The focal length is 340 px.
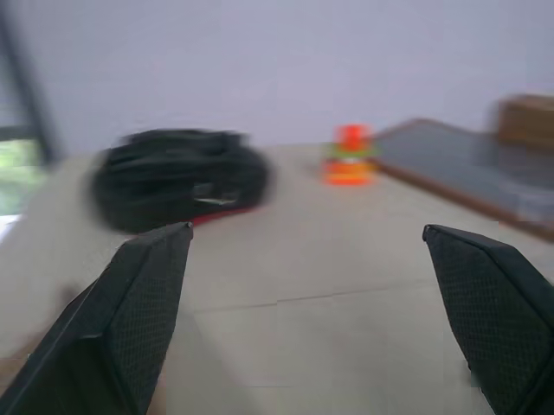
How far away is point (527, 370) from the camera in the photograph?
0.061m

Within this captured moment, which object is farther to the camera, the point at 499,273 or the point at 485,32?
the point at 485,32

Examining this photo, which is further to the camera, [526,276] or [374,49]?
[374,49]

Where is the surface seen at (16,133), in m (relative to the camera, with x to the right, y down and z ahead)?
(-0.613, -0.177, 0.790)

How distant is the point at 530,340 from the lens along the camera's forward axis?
6.1 centimetres

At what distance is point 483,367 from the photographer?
0.073 metres

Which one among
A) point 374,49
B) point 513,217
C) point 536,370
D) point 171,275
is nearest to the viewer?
point 536,370

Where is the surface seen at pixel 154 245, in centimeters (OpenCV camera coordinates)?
(-2.7, 0.8, 7.6)

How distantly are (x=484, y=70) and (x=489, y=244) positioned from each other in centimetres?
101.0

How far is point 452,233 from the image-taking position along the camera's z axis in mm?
89

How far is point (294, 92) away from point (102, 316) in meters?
0.847

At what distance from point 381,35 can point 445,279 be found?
2.833 ft

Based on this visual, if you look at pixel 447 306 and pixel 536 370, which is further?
pixel 447 306

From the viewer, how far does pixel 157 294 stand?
7.5 centimetres

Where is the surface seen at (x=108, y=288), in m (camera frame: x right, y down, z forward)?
(-0.032, 0.015, 0.064)

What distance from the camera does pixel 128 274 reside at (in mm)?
66

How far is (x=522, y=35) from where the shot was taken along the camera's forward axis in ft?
2.781

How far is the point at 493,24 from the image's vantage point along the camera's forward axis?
32.43 inches

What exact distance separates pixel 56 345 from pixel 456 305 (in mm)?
86

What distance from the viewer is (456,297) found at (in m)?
0.085

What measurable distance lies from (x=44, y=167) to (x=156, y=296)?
0.961m

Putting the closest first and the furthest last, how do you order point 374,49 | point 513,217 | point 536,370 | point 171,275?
1. point 536,370
2. point 171,275
3. point 513,217
4. point 374,49
